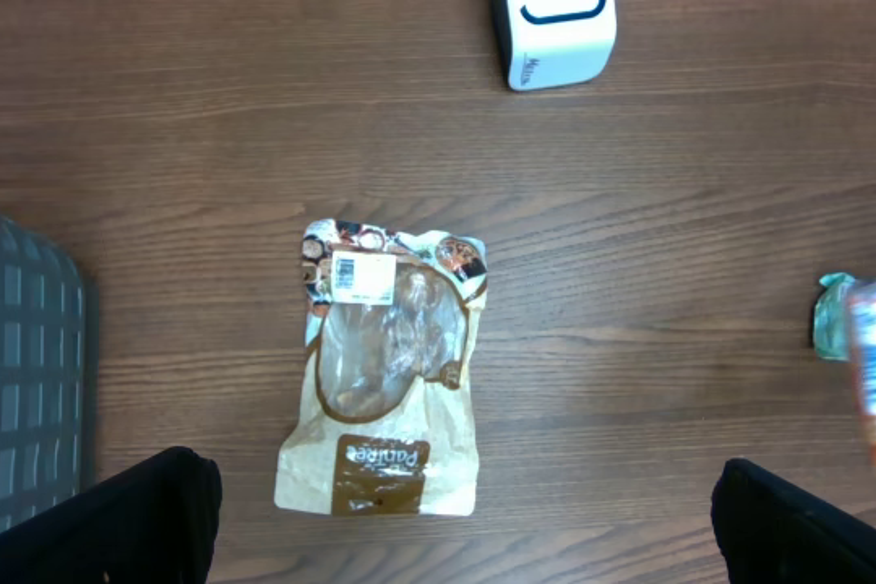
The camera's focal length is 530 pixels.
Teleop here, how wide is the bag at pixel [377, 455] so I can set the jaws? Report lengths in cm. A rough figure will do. About 13 centimetres.
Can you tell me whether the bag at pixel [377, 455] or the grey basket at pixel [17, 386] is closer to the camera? The grey basket.
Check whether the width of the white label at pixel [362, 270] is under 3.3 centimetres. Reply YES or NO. NO.
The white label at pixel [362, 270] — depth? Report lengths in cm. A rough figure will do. About 41 centimetres.
